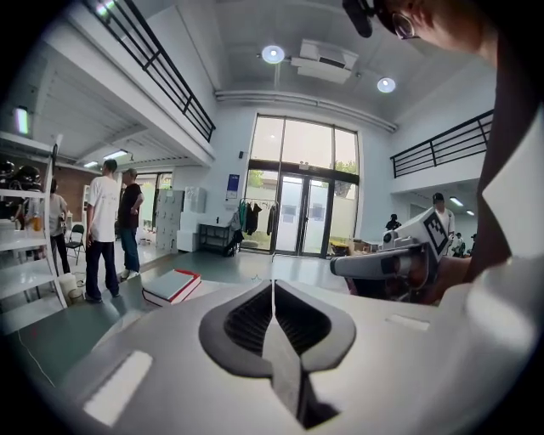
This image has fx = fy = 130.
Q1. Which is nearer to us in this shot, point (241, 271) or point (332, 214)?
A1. Point (241, 271) is closest.

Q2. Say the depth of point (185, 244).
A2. I'd say 2.77m.

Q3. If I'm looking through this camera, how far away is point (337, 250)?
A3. Its depth is about 3.21m.

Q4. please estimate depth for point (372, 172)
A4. Roughly 3.17m.

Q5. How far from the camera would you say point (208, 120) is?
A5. Estimated at 2.80m.

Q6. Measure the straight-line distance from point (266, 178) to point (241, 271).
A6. Looks like 2.48m.

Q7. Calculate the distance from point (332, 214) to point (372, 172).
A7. About 1.86m.

